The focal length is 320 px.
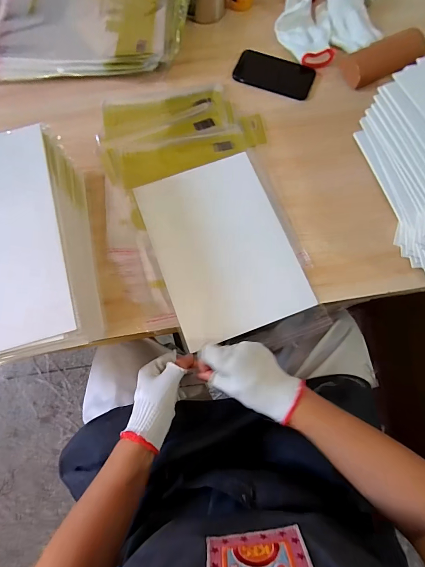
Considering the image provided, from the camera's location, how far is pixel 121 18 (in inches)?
23.83

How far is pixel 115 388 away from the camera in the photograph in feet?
1.699

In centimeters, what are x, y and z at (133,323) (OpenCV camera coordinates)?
(-11.9, 6.1, 47.6)

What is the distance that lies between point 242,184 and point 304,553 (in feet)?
1.534

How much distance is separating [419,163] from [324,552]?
48.6cm

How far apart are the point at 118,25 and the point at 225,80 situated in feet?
0.757

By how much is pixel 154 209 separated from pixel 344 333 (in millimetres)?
406

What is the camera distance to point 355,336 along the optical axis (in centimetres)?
59.5

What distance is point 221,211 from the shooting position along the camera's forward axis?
50.9 centimetres

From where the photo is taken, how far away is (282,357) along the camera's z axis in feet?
1.986

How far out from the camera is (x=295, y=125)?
1.895ft

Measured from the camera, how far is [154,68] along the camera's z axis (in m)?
0.591

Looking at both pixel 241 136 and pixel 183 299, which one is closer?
pixel 183 299

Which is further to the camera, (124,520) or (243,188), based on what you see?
(243,188)

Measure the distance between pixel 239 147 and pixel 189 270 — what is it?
246 millimetres

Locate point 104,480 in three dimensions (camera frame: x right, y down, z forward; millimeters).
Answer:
(-122, 223, 357)

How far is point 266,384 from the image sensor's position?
0.385 meters

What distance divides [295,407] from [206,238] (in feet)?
0.911

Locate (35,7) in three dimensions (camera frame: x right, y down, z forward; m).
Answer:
(-0.351, -0.548, 0.625)

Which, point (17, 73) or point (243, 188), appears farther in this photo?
point (17, 73)

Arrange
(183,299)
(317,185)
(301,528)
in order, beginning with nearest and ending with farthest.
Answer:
(301,528), (183,299), (317,185)

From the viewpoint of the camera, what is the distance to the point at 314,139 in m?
0.567

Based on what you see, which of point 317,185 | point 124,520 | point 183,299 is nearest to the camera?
point 124,520
